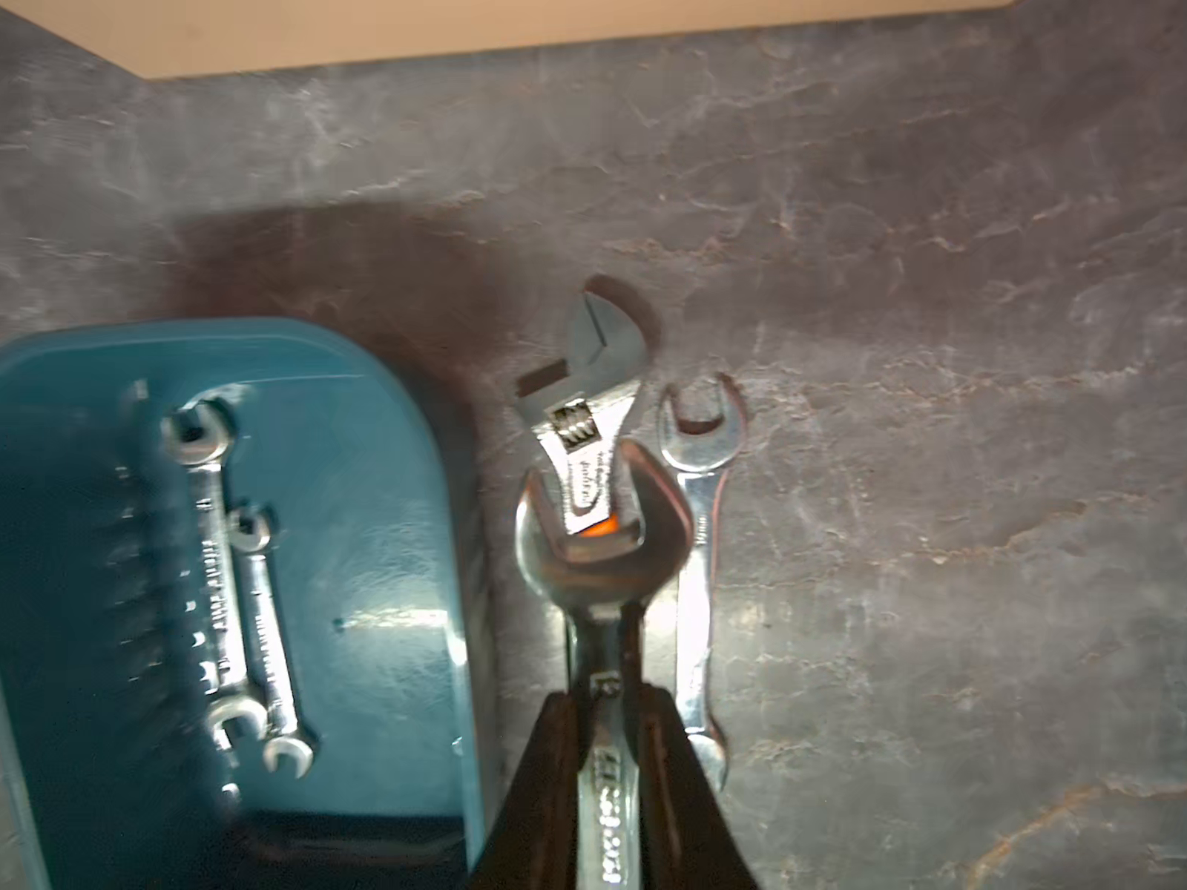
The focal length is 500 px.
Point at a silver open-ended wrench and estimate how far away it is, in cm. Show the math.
Position in the image: (195, 437)
Edges: (193, 406), (241, 721)
Size in pixels = sqrt((241 - 193)**2 + (721 - 406)**2) = 319 px
Physical size ~ 13.7 cm
Depth = focal length * physical size / size in pixels = 500 * 13.7 / 319 = 21.5 cm
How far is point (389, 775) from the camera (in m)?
0.237
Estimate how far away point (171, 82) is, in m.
0.203
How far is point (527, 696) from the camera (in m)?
0.229
